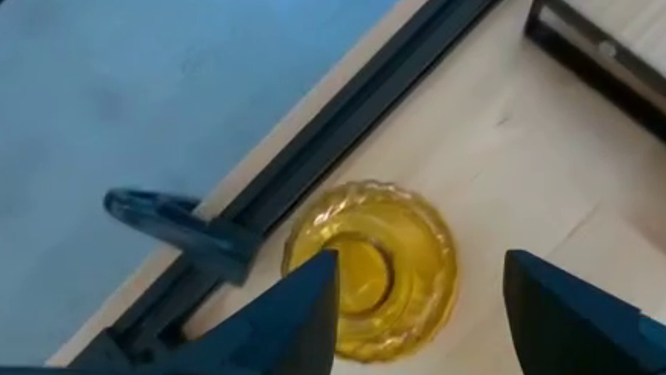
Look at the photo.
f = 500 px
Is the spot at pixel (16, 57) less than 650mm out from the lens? No.
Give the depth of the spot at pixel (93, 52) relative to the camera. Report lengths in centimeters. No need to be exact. 128cm, roughly.
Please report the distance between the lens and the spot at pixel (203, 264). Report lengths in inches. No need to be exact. I'd say 9in.
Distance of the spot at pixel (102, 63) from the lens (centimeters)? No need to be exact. The spot at pixel (102, 63) sits about 127cm away.
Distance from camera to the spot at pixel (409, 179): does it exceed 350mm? No.
